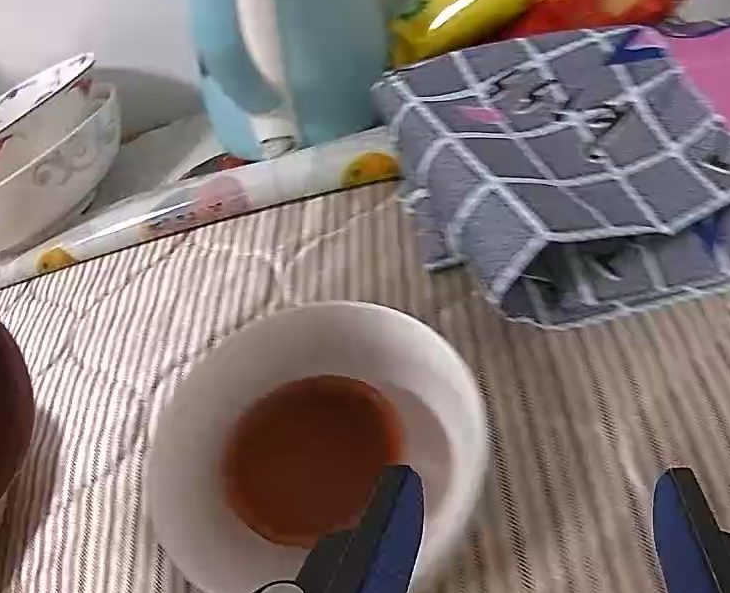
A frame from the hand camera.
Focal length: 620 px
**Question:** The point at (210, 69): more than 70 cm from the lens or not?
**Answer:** No

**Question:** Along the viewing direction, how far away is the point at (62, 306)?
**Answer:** 40.0 cm

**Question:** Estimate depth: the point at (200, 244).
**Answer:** 39.9 cm

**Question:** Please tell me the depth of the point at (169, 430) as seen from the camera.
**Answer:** 21.9 cm

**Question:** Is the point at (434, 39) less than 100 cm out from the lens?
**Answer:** Yes

